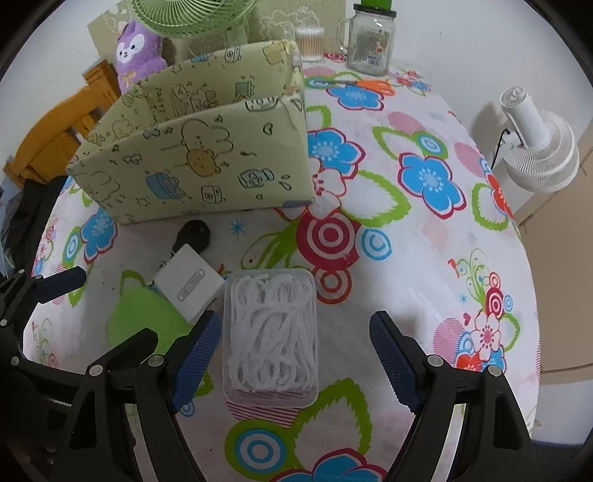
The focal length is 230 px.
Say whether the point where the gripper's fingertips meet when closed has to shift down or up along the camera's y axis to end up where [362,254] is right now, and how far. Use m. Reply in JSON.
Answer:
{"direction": "up", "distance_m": 0.036}

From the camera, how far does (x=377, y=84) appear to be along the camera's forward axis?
0.279 meters

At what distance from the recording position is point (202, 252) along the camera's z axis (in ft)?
0.576

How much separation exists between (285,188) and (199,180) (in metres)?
0.060

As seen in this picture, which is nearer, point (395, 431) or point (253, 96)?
point (395, 431)

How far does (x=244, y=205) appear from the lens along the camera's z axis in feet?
0.569

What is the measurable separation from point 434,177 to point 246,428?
279 mm

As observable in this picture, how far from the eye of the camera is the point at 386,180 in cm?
19.4

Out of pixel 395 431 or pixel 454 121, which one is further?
pixel 454 121

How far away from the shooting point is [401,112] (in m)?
0.243

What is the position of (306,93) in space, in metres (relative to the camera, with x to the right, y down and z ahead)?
(0.017, -0.227, 0.265)

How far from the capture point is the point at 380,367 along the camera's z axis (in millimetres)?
135

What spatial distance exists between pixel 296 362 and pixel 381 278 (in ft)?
0.280

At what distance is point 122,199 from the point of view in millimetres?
149

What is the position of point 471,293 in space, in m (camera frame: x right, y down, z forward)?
(0.149, 0.033, 0.148)

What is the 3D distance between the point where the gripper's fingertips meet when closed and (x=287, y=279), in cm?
2.6

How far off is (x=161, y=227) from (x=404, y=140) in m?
0.276

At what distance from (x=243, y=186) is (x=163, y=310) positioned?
0.111m

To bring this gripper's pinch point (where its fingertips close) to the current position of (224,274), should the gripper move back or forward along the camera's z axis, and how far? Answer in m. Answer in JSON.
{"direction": "forward", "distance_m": 0.038}

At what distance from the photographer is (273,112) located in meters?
0.099

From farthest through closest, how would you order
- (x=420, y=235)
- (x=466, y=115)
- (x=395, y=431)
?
(x=466, y=115), (x=420, y=235), (x=395, y=431)

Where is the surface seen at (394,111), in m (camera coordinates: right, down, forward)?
(0.135, -0.193, 0.244)

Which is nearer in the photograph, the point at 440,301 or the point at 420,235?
the point at 440,301

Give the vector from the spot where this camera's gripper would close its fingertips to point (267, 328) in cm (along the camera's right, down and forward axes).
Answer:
(-1.8, 0.9, 0.4)

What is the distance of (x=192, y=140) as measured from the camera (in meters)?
0.109

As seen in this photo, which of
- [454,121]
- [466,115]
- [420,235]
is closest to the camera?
[420,235]
